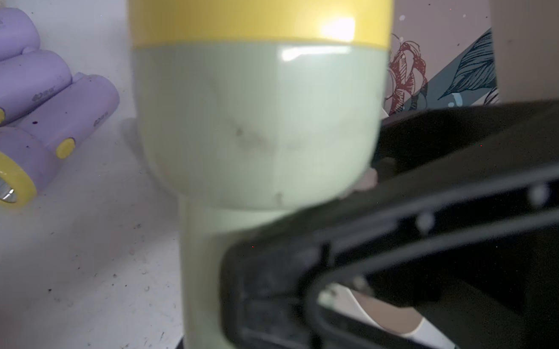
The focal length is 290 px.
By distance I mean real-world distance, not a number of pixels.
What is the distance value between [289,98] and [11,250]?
23.0cm

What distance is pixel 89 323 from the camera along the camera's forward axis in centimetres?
18.0

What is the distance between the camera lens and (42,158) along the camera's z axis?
0.180 meters

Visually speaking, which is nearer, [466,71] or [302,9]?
[302,9]

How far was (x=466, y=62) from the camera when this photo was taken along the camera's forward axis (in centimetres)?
57.1

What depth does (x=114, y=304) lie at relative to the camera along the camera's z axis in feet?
0.635

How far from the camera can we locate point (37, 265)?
0.588 ft

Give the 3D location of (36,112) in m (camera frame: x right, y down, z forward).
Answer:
(-0.177, -0.042, 0.194)

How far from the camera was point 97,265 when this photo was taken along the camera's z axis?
19.9 cm

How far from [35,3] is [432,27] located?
0.637m

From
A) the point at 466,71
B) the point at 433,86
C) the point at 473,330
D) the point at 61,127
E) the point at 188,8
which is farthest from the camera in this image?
the point at 433,86

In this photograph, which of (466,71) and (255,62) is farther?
(466,71)

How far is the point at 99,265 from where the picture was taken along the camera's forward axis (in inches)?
7.86

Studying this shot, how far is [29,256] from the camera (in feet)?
0.588

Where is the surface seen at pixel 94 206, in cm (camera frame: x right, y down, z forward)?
(-14.9, 2.4, 21.7)

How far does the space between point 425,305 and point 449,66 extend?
1.992ft

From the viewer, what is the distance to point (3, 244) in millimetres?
174

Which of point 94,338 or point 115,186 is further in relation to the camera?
point 115,186

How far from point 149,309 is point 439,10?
66.3 cm

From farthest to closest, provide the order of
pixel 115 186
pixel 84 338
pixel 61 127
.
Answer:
pixel 115 186
pixel 61 127
pixel 84 338

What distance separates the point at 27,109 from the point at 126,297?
0.515 feet

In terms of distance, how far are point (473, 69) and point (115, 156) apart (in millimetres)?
620

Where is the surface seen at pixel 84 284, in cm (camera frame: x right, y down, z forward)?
(-13.8, 7.2, 18.9)
